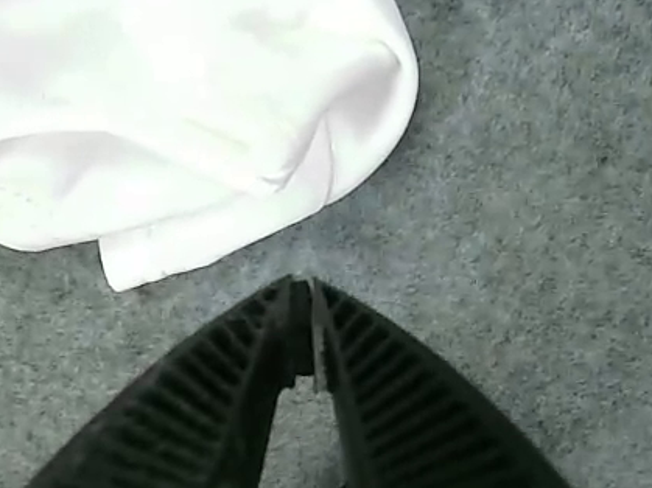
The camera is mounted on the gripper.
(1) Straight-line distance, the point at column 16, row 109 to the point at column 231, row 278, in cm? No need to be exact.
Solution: Around 8 cm
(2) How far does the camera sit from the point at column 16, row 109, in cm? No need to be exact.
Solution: Around 19 cm
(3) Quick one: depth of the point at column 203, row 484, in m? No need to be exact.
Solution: Around 0.09 m
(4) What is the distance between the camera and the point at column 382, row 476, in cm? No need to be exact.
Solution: Around 9 cm
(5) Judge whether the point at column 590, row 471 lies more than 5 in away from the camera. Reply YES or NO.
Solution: YES
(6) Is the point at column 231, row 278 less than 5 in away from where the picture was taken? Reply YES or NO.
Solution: NO
